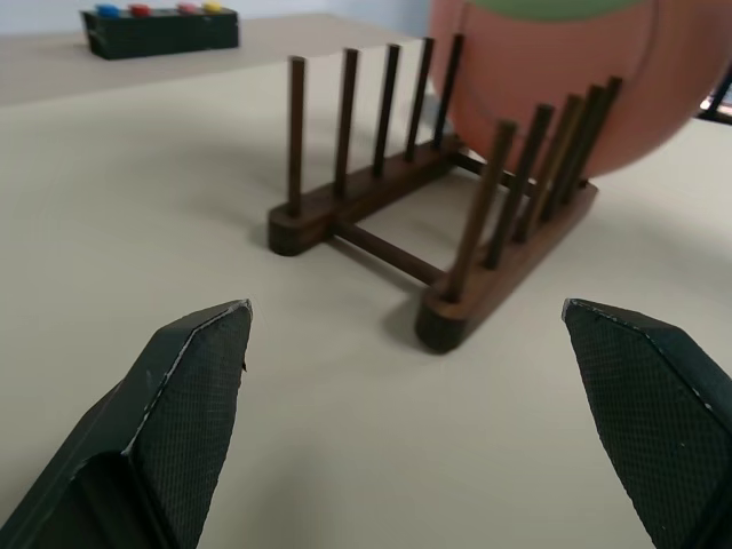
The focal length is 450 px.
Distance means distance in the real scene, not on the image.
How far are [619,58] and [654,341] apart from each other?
0.244m

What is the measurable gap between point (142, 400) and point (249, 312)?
4.1 cm

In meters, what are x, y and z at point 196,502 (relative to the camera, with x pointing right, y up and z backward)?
(-0.026, -0.035, -0.070)

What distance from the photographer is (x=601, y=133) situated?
0.270m

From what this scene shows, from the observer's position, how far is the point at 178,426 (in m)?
0.066

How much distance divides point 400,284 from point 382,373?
0.062 m

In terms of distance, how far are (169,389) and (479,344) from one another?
16.3 cm

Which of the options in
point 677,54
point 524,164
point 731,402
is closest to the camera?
point 731,402

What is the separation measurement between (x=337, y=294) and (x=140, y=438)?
0.543ft

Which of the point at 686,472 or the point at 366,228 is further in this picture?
the point at 366,228

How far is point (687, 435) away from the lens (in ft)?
0.210

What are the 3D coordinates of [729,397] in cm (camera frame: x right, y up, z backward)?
(5.1, -1.7, -6.2)

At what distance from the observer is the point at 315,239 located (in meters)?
0.249

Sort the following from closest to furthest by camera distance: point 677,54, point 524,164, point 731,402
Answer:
1. point 731,402
2. point 524,164
3. point 677,54

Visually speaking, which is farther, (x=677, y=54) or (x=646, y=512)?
(x=677, y=54)

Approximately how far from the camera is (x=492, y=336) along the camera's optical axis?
21.1cm

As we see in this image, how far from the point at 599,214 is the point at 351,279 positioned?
208mm

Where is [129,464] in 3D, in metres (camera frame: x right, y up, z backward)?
(-0.029, -0.023, -0.055)

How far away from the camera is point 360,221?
28.0 cm

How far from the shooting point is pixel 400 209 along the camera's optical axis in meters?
0.300

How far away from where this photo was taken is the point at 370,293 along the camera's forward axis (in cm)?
22.6

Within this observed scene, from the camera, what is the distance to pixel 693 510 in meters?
0.063

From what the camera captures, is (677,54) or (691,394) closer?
(691,394)
